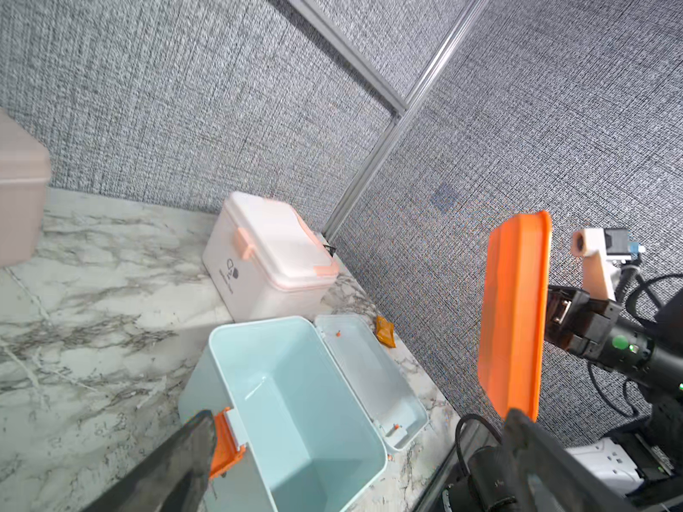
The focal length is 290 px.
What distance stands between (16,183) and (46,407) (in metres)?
0.226

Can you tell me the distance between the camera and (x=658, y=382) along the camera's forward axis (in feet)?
0.962

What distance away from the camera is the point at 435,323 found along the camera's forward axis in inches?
32.43

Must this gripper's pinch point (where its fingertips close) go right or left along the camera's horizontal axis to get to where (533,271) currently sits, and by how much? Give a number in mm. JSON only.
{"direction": "right", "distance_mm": 176}

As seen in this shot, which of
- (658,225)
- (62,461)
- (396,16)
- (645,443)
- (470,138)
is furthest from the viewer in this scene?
(470,138)

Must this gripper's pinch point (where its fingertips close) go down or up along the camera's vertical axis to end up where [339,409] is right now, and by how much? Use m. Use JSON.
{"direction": "down", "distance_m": 0.144}

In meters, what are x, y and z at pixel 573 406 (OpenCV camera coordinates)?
(0.527, 0.321, 0.623)

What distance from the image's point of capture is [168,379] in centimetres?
38.3

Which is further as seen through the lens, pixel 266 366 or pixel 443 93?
pixel 443 93

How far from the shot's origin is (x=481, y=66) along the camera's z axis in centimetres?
77.4

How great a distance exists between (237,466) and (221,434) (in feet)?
0.119

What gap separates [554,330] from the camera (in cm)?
30.5

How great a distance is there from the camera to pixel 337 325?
67.2cm

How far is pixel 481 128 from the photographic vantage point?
766 millimetres

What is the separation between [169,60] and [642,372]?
81.5 cm

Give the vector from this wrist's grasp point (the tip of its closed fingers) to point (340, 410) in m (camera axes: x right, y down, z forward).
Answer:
(-0.006, 0.145, 0.291)

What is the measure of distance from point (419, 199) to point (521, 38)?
1.457ft

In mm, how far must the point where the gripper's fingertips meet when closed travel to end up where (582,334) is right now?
320

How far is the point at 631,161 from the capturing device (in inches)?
22.74

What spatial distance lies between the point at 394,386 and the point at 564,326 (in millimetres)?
390

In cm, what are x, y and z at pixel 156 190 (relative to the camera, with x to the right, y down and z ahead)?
(-40.9, -13.6, 65.2)

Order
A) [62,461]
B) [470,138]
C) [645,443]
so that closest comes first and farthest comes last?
[62,461], [645,443], [470,138]

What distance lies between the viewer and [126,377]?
359 millimetres

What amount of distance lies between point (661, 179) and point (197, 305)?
914mm

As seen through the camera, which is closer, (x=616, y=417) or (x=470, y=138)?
(x=616, y=417)

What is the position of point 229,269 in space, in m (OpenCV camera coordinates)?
(-0.195, 0.024, 0.508)
